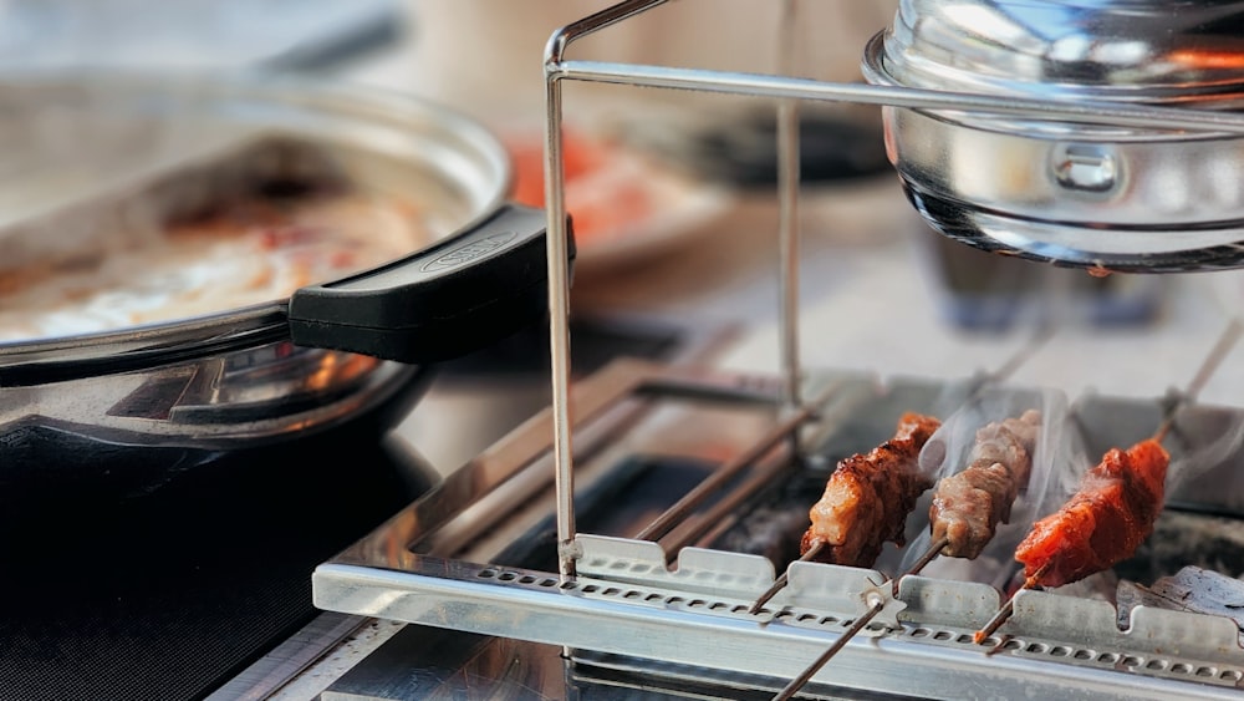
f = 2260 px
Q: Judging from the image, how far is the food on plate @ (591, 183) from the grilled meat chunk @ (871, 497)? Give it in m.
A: 0.67 meters
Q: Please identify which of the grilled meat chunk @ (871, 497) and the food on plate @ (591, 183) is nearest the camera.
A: the grilled meat chunk
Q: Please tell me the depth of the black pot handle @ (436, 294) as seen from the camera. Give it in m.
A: 0.90 meters
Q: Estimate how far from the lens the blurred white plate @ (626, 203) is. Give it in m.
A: 1.52 meters
